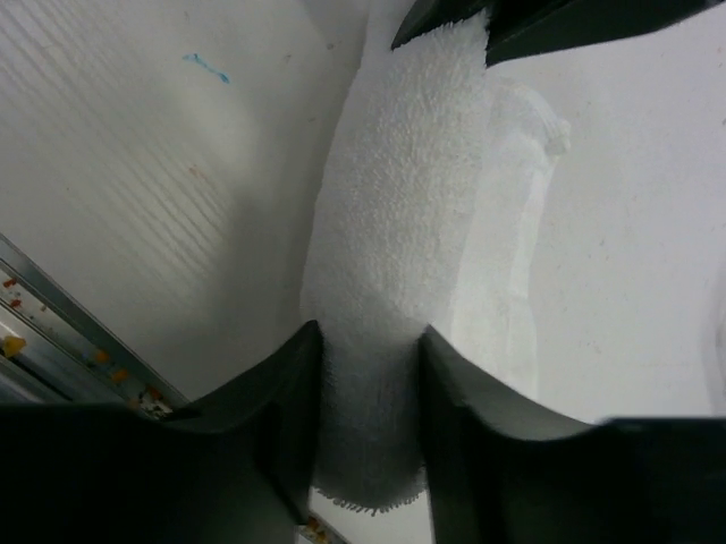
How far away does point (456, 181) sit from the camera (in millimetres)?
143

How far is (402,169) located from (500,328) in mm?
146

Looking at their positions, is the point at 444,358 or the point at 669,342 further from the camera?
the point at 669,342

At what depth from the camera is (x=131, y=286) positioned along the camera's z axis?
0.468ft

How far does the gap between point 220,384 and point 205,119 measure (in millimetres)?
94

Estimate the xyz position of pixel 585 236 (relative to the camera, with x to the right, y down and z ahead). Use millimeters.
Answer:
(153, -31, 318)

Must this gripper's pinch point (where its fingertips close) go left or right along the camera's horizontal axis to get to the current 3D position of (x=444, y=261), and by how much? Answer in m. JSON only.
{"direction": "right", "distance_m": 0.024}

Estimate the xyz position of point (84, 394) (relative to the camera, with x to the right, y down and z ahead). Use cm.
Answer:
(-9.0, 3.6, 13.8)

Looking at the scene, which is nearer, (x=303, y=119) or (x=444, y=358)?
(x=444, y=358)

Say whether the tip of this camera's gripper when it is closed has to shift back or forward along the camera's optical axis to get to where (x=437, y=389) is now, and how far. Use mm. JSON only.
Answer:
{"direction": "back", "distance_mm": 61}

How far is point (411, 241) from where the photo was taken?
0.138 m

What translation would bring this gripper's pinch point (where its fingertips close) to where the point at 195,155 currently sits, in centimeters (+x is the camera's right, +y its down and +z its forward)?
(-5.9, -6.0, 0.3)

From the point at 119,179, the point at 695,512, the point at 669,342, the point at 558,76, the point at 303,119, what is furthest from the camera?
the point at 669,342

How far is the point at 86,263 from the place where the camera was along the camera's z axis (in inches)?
5.31

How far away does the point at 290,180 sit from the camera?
6.87 inches

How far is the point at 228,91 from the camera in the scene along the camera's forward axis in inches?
6.18

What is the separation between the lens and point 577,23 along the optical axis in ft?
0.350

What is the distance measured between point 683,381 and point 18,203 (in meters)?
0.565

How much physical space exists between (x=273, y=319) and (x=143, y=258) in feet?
0.171

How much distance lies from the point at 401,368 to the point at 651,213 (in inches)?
14.02

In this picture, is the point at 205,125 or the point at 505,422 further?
the point at 205,125

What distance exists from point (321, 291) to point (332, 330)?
0.014 meters

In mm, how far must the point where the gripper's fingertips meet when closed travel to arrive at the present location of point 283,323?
44

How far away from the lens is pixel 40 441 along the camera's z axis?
0.032m

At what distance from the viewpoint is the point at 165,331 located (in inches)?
5.91

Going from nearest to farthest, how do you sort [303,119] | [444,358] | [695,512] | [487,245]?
[695,512]
[444,358]
[303,119]
[487,245]

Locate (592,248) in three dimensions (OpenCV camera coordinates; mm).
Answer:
(162, -22, 326)
